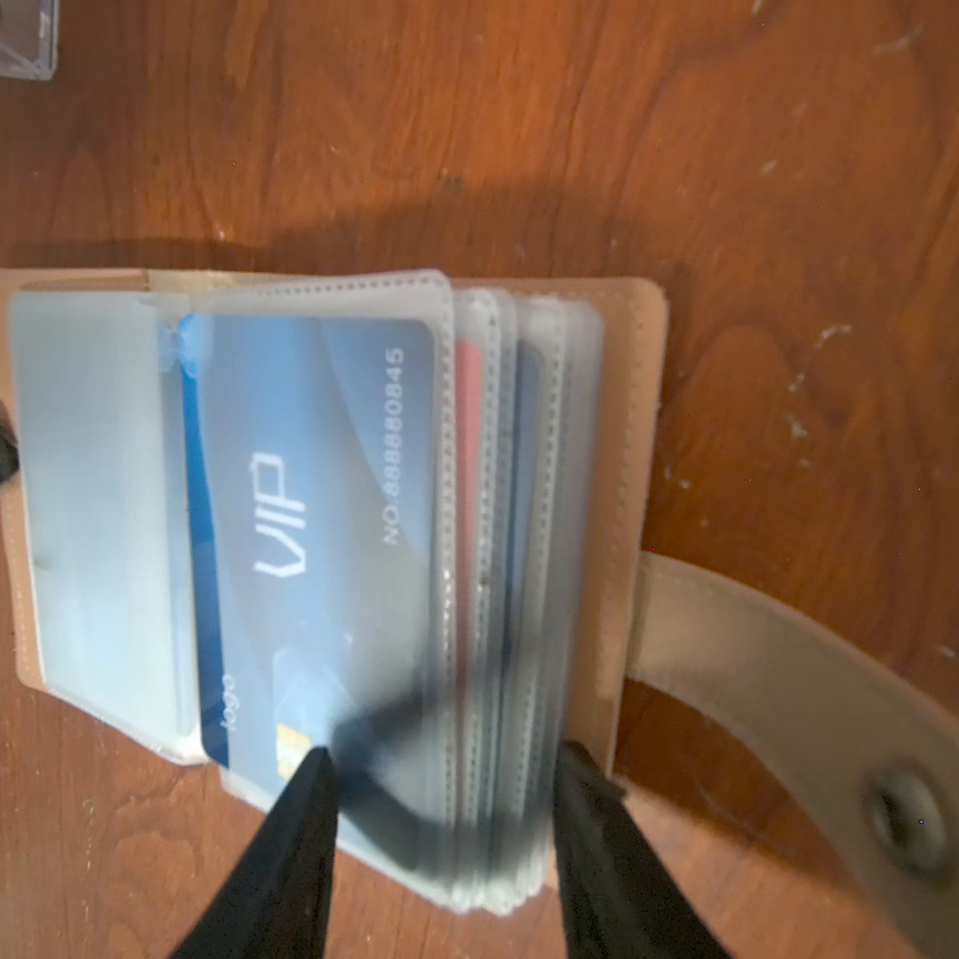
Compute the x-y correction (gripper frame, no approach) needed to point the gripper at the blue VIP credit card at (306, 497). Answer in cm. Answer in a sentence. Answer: To center the blue VIP credit card at (306, 497) on the tool axis, the gripper moves 2.3 cm to the left and 4.6 cm up.
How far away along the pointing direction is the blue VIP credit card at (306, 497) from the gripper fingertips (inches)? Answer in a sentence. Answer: Measured along the approach axis, the fingertips are short of the blue VIP credit card at (306, 497) by 0.5 in.
